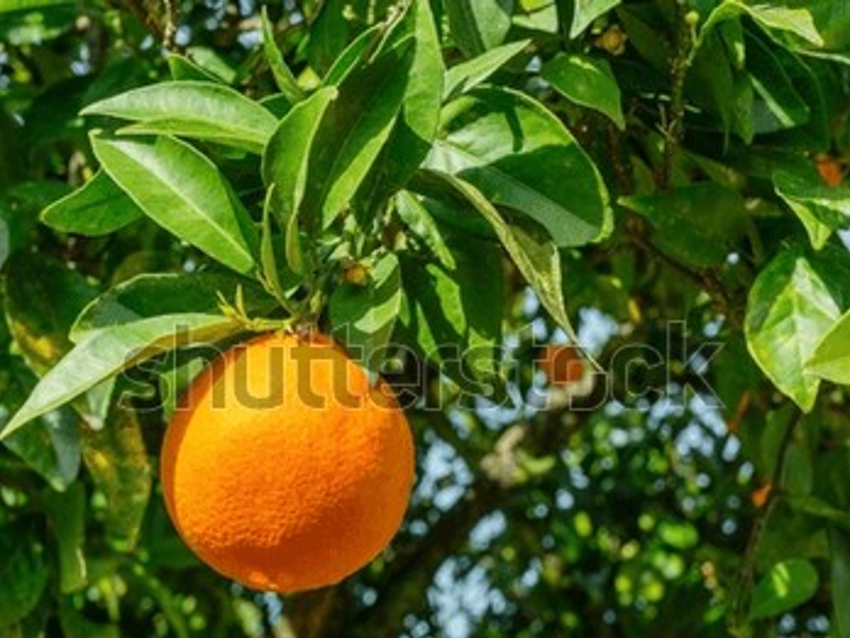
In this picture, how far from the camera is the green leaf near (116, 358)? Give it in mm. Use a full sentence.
Seen from the camera, the green leaf near (116, 358) lies at a depth of 740mm.
